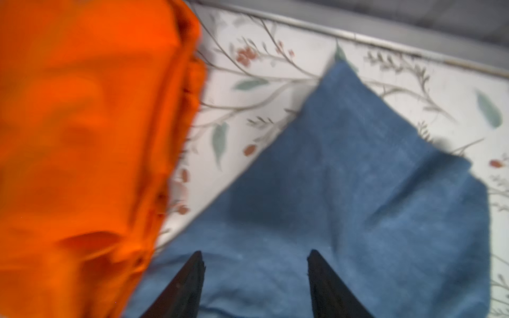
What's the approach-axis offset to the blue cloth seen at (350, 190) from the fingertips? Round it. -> 4 cm
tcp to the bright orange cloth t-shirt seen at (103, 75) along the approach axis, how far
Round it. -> 6 cm
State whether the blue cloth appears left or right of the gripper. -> Right
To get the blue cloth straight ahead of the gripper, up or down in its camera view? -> Up
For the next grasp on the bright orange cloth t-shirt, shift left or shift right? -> Left
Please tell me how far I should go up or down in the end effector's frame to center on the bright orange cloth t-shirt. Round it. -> 8 cm up
